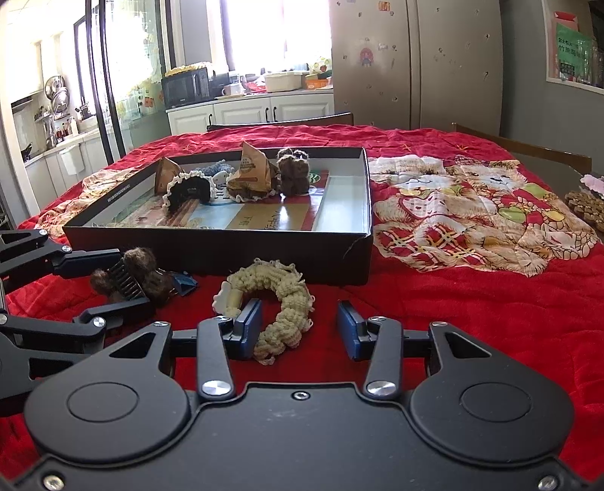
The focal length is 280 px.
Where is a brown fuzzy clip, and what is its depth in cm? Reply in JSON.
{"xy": [295, 170], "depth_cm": 29.2}
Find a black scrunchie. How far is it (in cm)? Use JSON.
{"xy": [187, 191], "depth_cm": 29.7}
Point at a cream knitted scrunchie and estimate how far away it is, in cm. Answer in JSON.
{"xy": [282, 296], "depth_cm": 15.4}
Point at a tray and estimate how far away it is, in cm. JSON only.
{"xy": [362, 242], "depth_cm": 17.3}
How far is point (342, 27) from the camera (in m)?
1.088
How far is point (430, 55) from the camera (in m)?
1.056
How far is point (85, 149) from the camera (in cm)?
211.1
